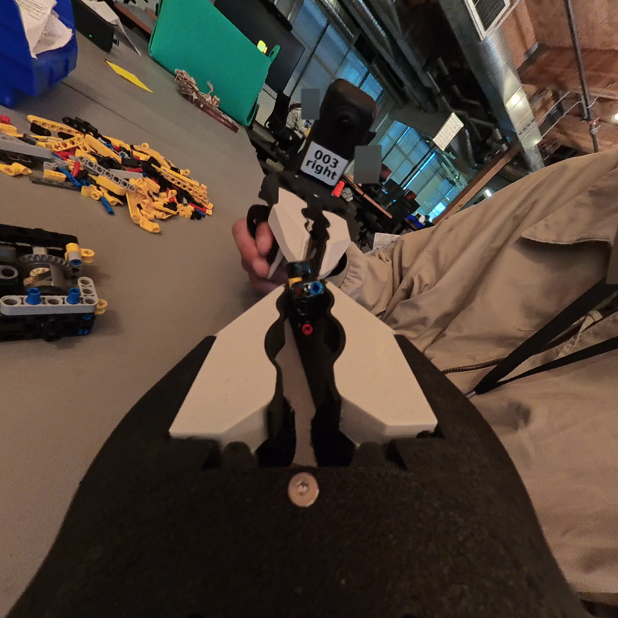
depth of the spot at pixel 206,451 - 0.059 metres
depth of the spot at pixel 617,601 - 0.171 metres
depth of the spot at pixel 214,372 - 0.079 metres
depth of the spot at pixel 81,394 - 0.152 metres
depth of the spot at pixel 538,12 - 2.962 metres
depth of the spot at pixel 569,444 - 0.209 metres
